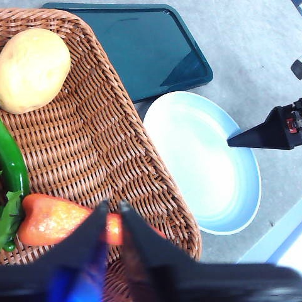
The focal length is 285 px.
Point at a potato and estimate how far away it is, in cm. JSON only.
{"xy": [31, 70], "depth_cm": 25.3}
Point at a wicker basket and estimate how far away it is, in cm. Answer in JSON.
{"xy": [98, 145], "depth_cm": 31.9}
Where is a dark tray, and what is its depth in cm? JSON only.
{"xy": [150, 47], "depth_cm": 45.3}
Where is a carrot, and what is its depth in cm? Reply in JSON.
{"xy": [56, 220], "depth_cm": 21.7}
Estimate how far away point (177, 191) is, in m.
0.28
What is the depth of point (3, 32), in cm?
28.1
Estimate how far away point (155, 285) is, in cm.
6.3
